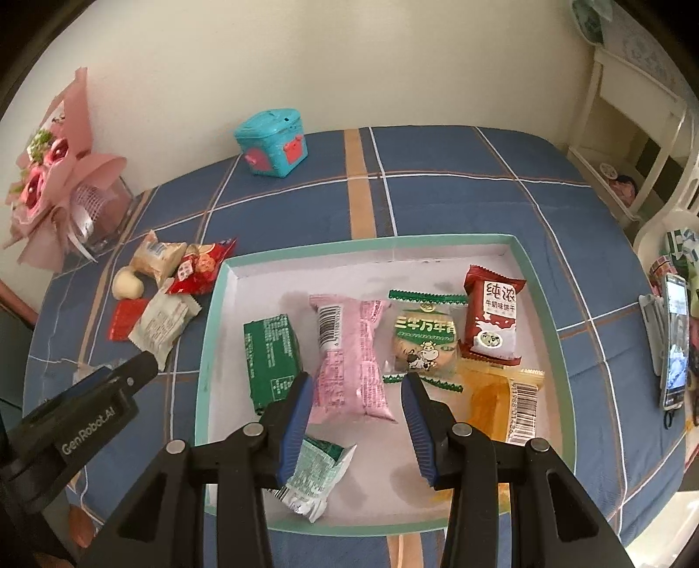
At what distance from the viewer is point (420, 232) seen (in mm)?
268

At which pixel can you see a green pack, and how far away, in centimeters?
(271, 354), 19.6 centimeters

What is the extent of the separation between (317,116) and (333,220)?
0.246 meters

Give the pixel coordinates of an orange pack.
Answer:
(503, 398)

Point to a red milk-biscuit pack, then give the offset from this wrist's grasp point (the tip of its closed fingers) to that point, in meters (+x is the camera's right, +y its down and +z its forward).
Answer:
(494, 319), offset (0.108, -0.027, 0.061)

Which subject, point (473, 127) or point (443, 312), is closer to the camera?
point (443, 312)

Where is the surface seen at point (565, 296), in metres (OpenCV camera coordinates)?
(0.223, -0.012, 0.218)

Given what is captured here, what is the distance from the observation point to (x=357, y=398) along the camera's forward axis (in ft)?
0.538

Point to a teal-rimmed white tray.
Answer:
(210, 332)

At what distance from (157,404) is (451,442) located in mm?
277

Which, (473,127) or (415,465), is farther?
(473,127)

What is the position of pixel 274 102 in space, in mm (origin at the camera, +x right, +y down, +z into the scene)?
(-132, -338, 336)

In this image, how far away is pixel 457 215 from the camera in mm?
274

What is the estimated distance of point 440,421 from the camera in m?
0.080

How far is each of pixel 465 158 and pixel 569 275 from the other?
0.222 metres

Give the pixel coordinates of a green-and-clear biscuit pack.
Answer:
(424, 341)

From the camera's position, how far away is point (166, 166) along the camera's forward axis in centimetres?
38.5

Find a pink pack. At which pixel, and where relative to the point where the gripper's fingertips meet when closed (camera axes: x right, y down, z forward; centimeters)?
(350, 345), offset (-0.4, -1.1, 4.8)

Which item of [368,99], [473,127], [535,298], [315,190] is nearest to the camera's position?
[535,298]

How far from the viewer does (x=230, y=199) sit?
1.086 ft

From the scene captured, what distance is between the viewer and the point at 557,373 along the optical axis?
172mm

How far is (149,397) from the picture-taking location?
0.214m

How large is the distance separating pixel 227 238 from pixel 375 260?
0.181 metres
